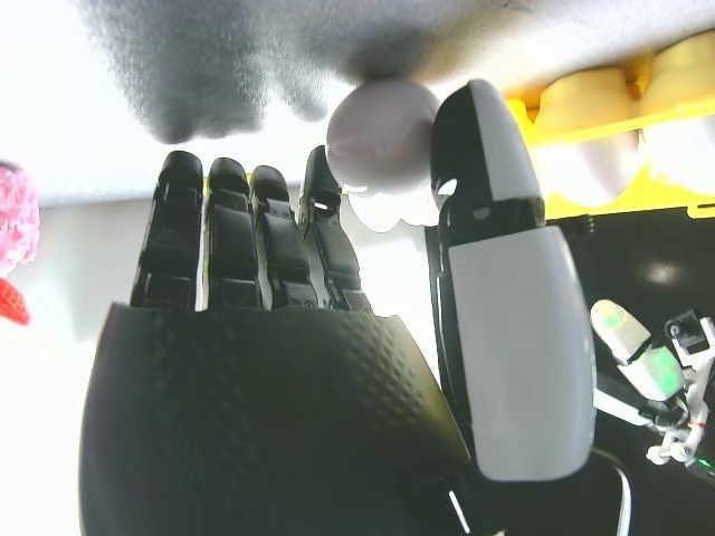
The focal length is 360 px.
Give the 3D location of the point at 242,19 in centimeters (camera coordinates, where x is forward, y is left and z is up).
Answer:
(7.7, 2.7, 5.8)

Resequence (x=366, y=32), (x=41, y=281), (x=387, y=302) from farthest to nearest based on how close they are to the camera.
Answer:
(x=387, y=302) > (x=41, y=281) > (x=366, y=32)

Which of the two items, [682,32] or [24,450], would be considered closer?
[682,32]

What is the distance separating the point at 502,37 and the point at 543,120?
0.198ft

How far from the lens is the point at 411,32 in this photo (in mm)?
95

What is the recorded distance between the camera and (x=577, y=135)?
0.140 m

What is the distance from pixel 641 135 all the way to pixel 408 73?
4.08 inches

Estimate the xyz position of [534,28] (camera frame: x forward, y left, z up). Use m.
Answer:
(0.102, -0.052, 0.075)

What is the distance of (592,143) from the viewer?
141mm

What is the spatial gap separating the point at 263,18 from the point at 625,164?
148 millimetres

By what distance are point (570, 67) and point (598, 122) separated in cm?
2.5

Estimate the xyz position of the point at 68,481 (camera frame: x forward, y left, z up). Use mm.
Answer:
(303, 263, -183)

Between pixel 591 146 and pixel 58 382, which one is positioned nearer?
pixel 591 146

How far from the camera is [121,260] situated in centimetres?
32.0

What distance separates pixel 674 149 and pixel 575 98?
4.3cm

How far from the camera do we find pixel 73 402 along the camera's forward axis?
30.3 cm

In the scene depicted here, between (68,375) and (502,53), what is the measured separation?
393mm

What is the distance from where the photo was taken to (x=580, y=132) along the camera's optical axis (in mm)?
139

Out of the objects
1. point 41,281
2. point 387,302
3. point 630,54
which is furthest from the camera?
point 387,302

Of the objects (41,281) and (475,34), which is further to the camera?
(41,281)

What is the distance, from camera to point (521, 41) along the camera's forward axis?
110 millimetres

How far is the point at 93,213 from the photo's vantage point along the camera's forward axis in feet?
0.942

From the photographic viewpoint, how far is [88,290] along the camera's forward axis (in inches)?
12.08
